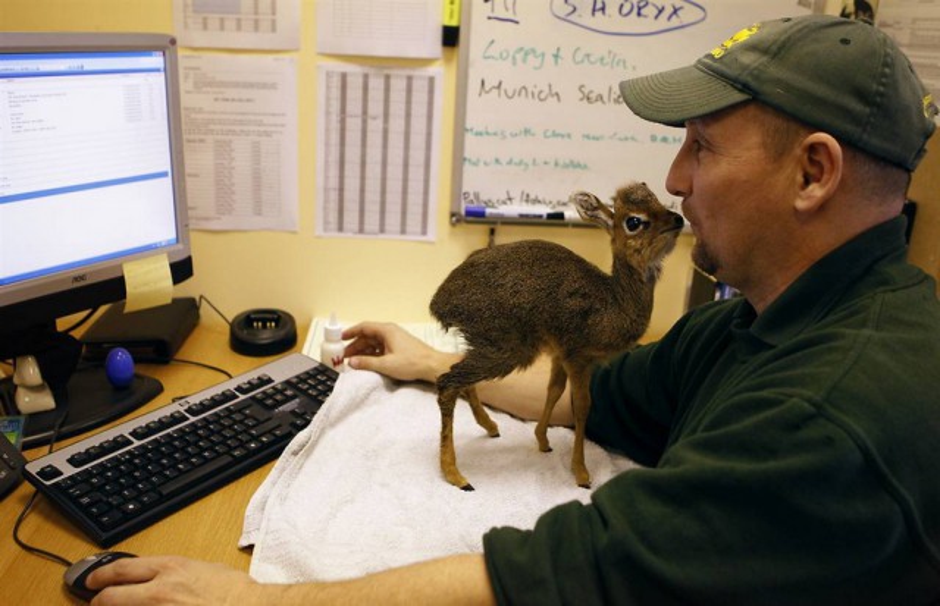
Does the printed document on wall seen at [240, 141] or the computer mouse sit farther from the camera?
[A] the printed document on wall
[B] the computer mouse
A
Does the white folded towel or the green baseball cap sit farther from the camera?
[A] the green baseball cap
[B] the white folded towel
B
Does the spot at pixel [583, 113] or the black keyboard sit farther from the camera?
[A] the spot at pixel [583, 113]
[B] the black keyboard
A
What depth would a depth sensor at the camera report for the spot at pixel [247, 107]?
[A] 0.4m
[B] 0.8m
[C] 1.6m
C
From where this photo was taken, how far away is the spot at pixel [582, 107]?
[A] 1.7m
[B] 2.5m
A
How much is the distance from the green baseball cap seen at [802, 85] to the computer mouse seen at [85, 570]?
[A] 1.8m
[B] 0.8m
B
